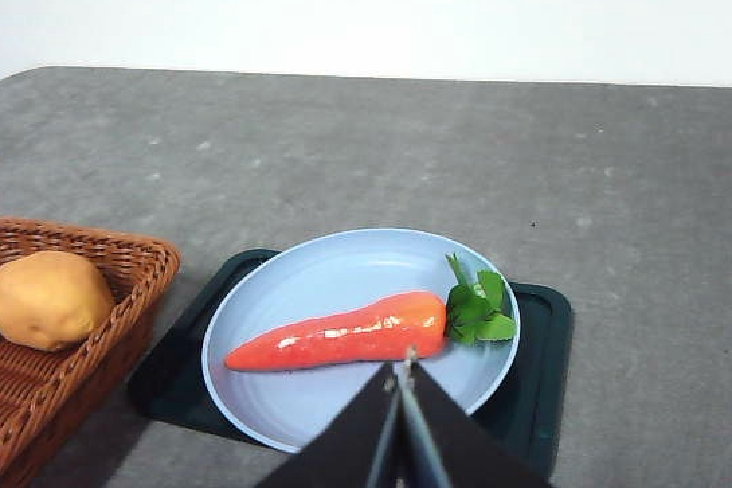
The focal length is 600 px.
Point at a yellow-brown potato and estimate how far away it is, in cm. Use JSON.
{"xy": [47, 299], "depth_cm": 37.3}
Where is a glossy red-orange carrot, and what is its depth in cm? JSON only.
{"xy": [379, 330], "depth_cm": 36.5}
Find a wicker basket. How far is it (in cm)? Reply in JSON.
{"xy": [57, 393], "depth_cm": 31.8}
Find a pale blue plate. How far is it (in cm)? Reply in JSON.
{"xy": [340, 272], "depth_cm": 44.8}
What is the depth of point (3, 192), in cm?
62.7
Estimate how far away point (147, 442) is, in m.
0.364
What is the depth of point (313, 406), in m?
0.364
